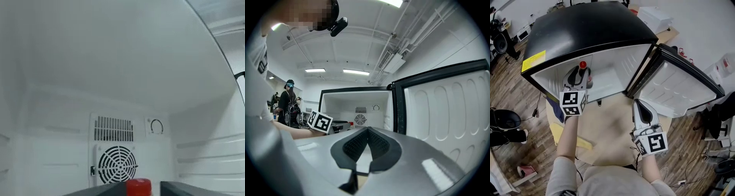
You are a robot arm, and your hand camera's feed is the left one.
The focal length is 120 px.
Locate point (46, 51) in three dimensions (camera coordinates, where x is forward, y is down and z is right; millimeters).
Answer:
(130, -55, -87)

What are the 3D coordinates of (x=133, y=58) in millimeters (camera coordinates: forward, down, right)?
(148, -49, 13)

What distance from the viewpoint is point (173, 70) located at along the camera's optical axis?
0.542 feet

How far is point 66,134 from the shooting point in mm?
191

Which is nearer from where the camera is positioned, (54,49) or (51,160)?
(54,49)

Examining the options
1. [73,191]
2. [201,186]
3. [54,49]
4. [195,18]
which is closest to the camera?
[195,18]

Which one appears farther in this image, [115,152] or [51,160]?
[115,152]

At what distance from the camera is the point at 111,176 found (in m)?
0.186

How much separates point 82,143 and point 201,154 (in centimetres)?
26.1

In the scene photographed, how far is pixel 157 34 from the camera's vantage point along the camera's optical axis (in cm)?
11.8

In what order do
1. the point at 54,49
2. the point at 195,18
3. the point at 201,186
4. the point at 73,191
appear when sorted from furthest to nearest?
the point at 201,186, the point at 73,191, the point at 54,49, the point at 195,18

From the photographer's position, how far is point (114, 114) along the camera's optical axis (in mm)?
253

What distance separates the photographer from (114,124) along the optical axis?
24.4 cm

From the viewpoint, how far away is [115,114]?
255 mm

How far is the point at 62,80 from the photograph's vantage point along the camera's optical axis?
188 millimetres

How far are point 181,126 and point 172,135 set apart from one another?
0.129 feet

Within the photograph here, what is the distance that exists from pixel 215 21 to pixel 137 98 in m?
2.198

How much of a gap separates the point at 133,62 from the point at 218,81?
159 millimetres

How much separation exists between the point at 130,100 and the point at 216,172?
9.99 inches

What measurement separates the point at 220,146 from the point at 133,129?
0.201 meters

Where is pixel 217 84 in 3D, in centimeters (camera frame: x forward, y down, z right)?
(18.2, -3.4, 17.6)

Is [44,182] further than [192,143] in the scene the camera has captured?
No

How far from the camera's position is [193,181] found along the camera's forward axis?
20.7 cm
